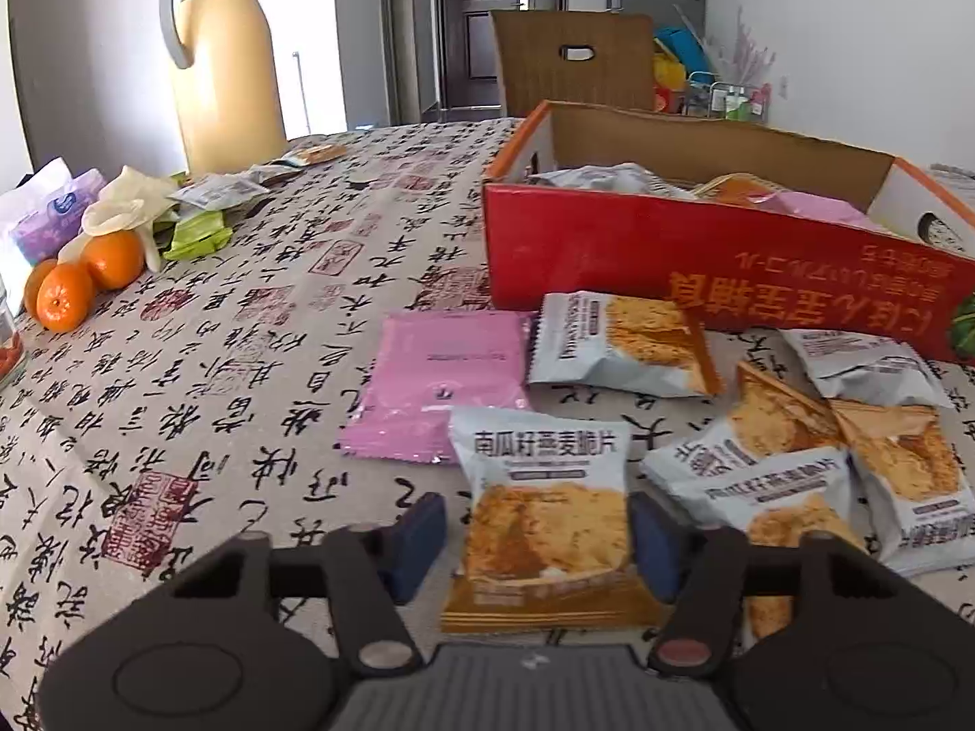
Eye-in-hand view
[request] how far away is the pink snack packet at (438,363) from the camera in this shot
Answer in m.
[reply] About 0.196 m.
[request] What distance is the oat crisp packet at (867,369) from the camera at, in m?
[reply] About 0.189 m.
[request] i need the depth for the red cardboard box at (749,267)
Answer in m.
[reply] About 0.216 m.
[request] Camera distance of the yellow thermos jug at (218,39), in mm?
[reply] About 392 mm.
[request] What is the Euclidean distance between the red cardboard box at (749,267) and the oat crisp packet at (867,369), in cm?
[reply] About 7.1 cm.
